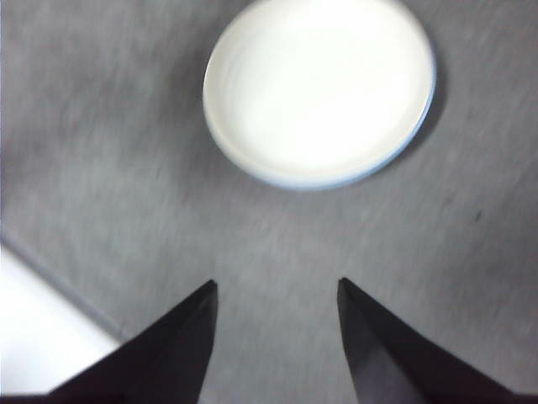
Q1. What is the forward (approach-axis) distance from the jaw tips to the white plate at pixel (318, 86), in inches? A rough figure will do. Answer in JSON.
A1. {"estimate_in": 11}

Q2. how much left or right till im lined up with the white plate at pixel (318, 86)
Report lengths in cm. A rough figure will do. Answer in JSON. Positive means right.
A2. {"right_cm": 4}

